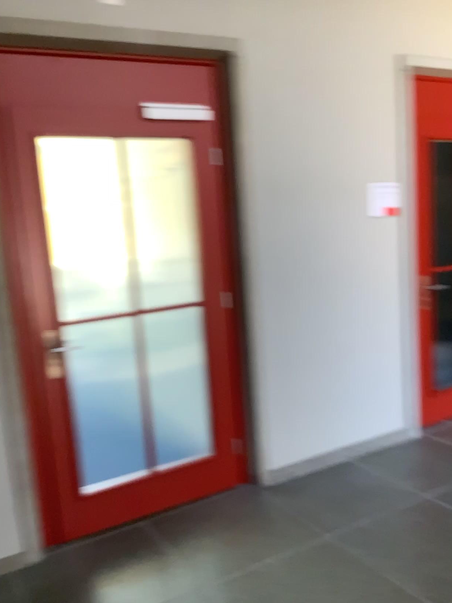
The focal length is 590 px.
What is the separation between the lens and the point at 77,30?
107 inches

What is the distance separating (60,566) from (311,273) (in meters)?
2.04

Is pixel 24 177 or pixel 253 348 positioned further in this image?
pixel 253 348

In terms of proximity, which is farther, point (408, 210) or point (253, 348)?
point (408, 210)

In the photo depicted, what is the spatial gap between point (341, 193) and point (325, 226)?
0.23 meters

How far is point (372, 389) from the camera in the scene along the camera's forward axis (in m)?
3.84

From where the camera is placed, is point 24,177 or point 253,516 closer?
point 24,177

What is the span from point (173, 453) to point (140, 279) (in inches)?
38.3

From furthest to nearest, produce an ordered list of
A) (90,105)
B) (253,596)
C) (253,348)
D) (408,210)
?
(408,210)
(253,348)
(90,105)
(253,596)

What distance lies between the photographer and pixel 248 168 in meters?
3.26

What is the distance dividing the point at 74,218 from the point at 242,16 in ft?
4.56

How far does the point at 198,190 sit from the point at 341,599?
206 cm

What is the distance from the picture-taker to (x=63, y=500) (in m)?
2.97

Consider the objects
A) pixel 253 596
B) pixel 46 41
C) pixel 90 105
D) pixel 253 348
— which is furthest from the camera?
pixel 253 348

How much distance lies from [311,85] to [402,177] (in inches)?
34.1

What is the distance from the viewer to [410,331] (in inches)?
156

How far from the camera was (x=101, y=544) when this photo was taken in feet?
9.60

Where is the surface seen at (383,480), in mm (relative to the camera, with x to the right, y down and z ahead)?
(904, 1030, 3391)

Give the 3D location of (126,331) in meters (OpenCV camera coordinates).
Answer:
(-0.51, 0.16, 3.06)

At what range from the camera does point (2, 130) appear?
269 centimetres

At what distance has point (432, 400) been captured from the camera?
13.7 ft

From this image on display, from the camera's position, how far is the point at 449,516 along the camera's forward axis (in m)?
2.96

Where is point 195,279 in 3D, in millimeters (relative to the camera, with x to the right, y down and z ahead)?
(-165, -121, 3235)
